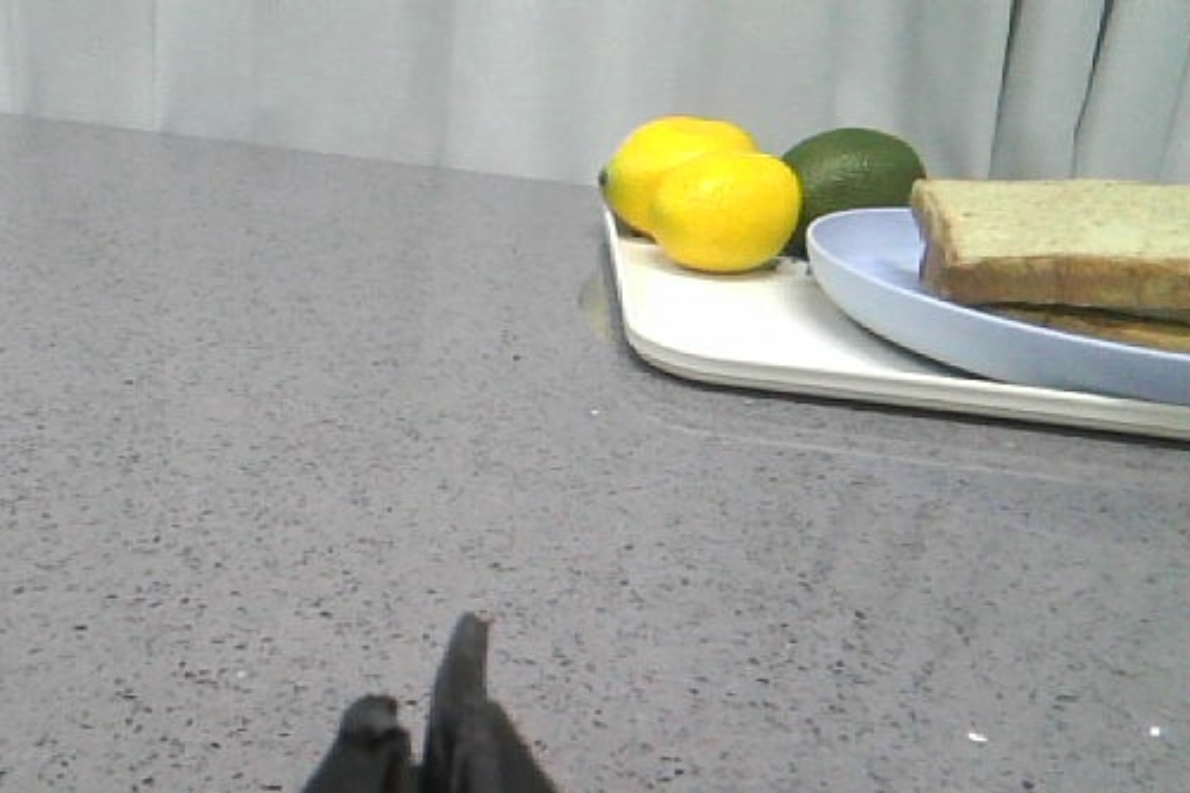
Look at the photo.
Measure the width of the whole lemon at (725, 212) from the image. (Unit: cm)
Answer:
7.0
